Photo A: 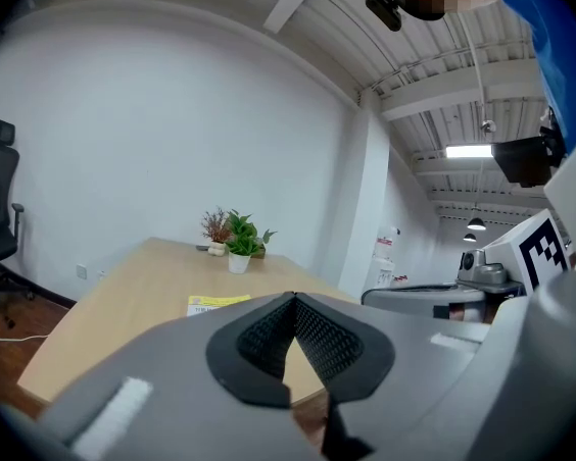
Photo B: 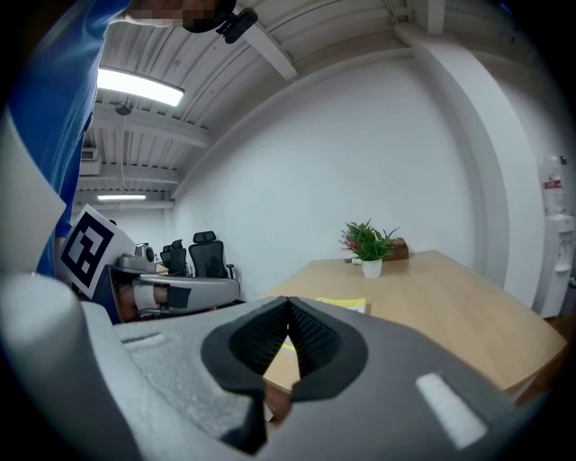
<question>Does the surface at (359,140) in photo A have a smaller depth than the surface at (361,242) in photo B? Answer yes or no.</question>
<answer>No</answer>
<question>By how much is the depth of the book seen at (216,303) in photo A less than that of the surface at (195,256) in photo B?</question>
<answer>1.32 m</answer>
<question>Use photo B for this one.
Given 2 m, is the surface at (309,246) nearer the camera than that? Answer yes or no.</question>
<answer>Yes</answer>
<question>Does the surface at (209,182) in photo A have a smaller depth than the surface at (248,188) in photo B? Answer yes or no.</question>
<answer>Yes</answer>
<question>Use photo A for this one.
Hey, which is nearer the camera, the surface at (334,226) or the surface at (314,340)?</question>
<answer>The surface at (314,340)</answer>
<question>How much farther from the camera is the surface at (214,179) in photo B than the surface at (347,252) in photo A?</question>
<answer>0.59 m</answer>
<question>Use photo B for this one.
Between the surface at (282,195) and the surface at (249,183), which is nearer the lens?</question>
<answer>The surface at (282,195)</answer>
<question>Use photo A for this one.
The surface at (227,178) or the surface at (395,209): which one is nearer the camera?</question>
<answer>The surface at (227,178)</answer>
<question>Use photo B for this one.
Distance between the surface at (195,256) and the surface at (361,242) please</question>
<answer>2.08 m</answer>
